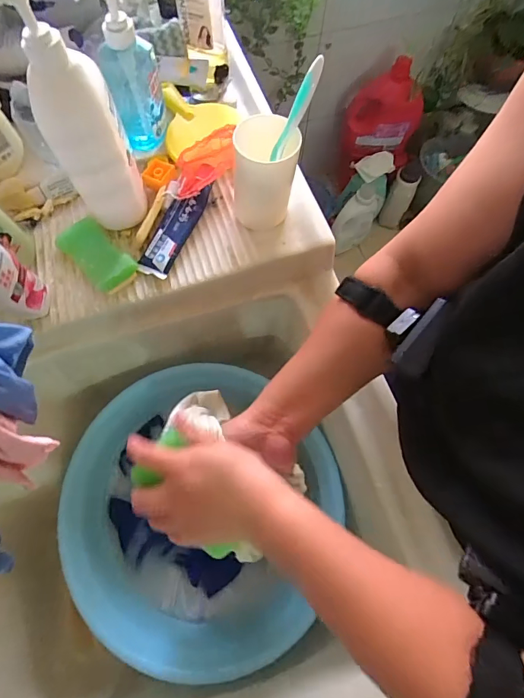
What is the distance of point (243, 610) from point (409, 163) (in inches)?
62.17

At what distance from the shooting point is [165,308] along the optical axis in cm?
48.2

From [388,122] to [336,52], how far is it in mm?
316

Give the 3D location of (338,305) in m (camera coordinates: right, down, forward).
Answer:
(0.072, -0.044, 0.391)

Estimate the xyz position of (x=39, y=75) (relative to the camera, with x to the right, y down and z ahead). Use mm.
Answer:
(-199, -245, 318)

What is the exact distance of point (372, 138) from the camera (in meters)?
1.464

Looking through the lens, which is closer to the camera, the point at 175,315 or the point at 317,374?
the point at 317,374

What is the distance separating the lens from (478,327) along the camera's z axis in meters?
0.280

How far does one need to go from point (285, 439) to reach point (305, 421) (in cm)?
2.6

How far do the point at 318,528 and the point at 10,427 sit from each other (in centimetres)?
23.6

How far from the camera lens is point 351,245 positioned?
5.360 feet

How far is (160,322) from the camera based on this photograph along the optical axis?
1.647 feet

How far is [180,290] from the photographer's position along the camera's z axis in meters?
0.466

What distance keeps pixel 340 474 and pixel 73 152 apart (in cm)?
45.1

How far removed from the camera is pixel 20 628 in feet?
1.621

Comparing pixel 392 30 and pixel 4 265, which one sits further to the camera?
pixel 392 30

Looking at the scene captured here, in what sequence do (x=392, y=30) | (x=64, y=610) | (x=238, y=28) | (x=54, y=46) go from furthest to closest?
(x=392, y=30) > (x=238, y=28) > (x=64, y=610) > (x=54, y=46)

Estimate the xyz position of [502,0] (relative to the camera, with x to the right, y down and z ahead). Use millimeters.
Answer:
(729, -1064, 1178)

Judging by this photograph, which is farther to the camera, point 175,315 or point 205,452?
point 175,315

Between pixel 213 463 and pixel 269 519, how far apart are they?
2.41 inches

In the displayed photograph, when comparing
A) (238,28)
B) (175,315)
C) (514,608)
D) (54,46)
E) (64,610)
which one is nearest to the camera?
(514,608)

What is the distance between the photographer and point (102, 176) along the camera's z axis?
1.319ft

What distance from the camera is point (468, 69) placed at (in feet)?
4.464
